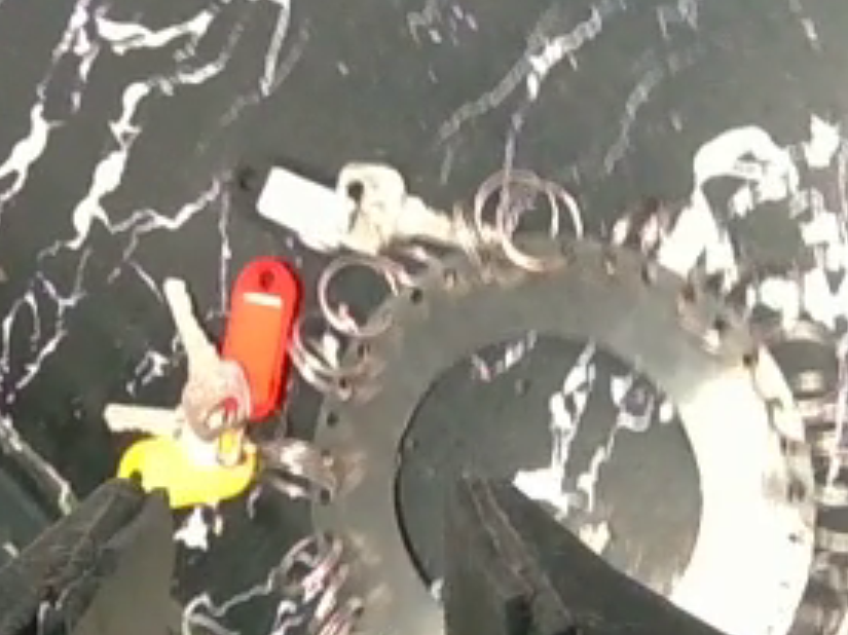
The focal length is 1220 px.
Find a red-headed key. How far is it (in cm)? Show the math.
Location: (263, 306)
Opposite edges: (249, 389), (272, 261)
Apparent size = √((272 - 249)² + (389 - 261)²) = 130 px
True size ≈ 3.9 cm
Distance from the camera = focal length · true size / apparent size = 1220 · 3.9 / 130 = 36.6 cm
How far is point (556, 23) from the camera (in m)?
0.332
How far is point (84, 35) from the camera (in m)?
0.398
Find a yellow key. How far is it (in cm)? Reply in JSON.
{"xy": [161, 454], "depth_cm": 37.9}
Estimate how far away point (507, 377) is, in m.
0.337
